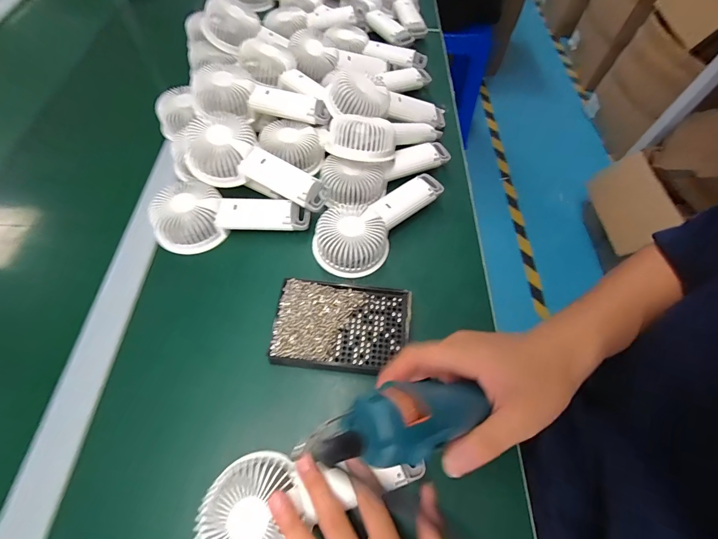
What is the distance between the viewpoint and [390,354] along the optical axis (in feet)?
1.109

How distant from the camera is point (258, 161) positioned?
398 millimetres

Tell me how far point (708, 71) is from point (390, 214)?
1169 mm

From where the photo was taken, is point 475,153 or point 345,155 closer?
point 345,155

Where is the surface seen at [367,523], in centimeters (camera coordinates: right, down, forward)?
(0.6, 18.8, 24.9)

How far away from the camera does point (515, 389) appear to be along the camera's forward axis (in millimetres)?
226

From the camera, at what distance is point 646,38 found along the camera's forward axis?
4.240 ft

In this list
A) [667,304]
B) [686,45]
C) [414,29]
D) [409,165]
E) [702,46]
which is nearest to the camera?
[667,304]

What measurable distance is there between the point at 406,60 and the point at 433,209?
29.3 centimetres

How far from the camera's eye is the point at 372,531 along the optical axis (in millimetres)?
247

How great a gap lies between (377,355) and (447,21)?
1209 millimetres

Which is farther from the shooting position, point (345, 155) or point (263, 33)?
point (263, 33)

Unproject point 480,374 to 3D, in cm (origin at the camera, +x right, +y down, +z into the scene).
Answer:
(8.3, 7.1, 23.0)

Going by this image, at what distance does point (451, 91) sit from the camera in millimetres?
563

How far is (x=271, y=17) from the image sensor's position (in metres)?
0.582

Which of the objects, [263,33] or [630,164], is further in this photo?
[630,164]

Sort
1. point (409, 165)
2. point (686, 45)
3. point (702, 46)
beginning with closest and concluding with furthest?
point (409, 165) < point (702, 46) < point (686, 45)

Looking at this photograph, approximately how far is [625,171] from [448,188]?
107.9 centimetres

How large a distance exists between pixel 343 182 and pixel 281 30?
0.372 metres

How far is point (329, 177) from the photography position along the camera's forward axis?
1.393ft

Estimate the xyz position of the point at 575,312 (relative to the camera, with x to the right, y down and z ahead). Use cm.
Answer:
(19.8, 3.9, 30.7)

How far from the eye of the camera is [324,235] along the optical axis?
0.378m

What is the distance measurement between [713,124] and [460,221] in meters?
1.017
